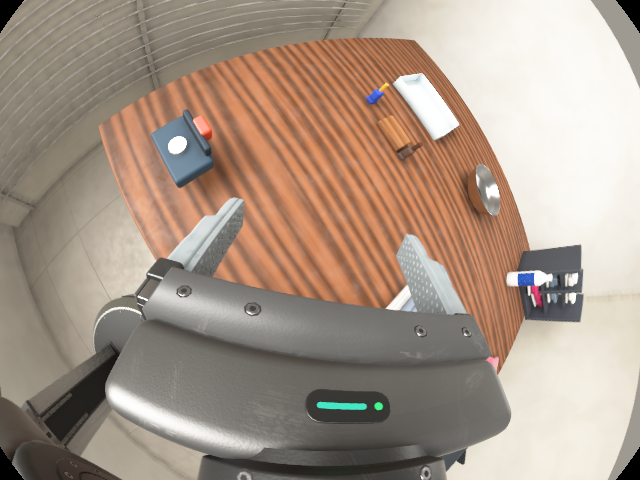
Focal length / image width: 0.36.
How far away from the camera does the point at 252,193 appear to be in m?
0.575

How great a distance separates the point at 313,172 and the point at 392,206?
0.954 feet

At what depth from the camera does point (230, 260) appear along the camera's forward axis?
535 millimetres

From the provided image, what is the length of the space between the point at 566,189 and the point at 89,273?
3.382 metres

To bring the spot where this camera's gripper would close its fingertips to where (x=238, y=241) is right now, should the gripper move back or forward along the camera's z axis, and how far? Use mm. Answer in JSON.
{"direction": "forward", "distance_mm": 396}

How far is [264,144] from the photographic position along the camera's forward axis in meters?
0.601

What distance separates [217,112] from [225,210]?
2.015 feet

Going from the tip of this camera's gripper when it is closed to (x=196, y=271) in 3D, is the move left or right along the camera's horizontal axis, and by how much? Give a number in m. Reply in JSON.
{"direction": "left", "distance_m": 0.054}

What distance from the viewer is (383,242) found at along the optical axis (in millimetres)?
708

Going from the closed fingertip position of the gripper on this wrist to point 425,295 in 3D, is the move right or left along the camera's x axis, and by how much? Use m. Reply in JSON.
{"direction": "right", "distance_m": 0.054}

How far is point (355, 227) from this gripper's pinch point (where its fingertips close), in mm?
534

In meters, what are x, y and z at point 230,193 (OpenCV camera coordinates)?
(-0.230, -0.120, 0.553)

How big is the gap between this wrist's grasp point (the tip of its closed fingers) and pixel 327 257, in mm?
482

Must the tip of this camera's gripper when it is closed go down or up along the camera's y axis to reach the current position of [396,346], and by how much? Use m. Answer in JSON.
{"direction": "down", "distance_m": 0.037}

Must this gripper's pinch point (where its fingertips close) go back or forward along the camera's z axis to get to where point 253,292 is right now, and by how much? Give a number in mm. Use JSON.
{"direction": "back", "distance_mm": 90}

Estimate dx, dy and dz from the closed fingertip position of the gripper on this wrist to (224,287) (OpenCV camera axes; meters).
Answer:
(-0.031, 0.021, -0.091)

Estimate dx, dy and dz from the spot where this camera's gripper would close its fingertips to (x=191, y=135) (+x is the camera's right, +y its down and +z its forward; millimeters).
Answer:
(-293, -228, 272)

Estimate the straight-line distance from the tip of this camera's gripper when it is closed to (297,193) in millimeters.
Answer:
488

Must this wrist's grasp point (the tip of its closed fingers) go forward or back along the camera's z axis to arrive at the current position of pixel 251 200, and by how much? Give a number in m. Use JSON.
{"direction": "forward", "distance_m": 0.419}

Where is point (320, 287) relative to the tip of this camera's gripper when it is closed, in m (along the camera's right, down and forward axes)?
(-0.002, 0.136, 0.461)
